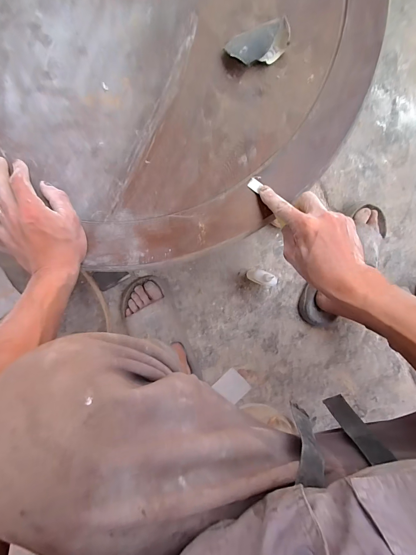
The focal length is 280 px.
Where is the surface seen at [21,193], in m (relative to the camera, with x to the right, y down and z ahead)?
(-0.223, -0.100, 0.337)

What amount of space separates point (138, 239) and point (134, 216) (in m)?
0.03

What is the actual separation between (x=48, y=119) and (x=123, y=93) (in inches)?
4.14

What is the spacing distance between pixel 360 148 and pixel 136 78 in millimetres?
522

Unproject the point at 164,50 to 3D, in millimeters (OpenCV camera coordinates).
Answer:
(-59, -308, 382)

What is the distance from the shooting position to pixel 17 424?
153 millimetres

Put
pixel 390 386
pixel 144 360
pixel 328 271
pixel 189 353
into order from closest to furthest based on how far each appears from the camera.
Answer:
pixel 144 360 < pixel 328 271 < pixel 189 353 < pixel 390 386

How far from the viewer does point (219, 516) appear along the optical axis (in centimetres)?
23.3

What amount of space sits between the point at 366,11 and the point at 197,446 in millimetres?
582

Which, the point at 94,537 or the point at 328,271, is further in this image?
the point at 328,271

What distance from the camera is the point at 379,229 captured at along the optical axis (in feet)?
2.01

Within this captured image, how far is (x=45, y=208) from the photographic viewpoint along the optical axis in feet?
1.12

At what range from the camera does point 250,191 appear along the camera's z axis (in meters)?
0.40

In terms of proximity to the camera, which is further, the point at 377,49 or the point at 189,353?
the point at 189,353

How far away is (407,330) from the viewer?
295 millimetres

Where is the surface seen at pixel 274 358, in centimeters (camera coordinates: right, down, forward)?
(15.4, 18.8, 65.2)

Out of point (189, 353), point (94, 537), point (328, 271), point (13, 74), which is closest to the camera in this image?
point (94, 537)

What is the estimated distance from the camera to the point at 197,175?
1.284 ft

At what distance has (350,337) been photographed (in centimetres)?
67.4

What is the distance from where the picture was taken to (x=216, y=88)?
38.8cm

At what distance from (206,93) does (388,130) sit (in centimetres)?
51.1

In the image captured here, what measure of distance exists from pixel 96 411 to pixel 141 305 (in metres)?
0.43

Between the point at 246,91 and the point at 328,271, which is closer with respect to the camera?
the point at 328,271
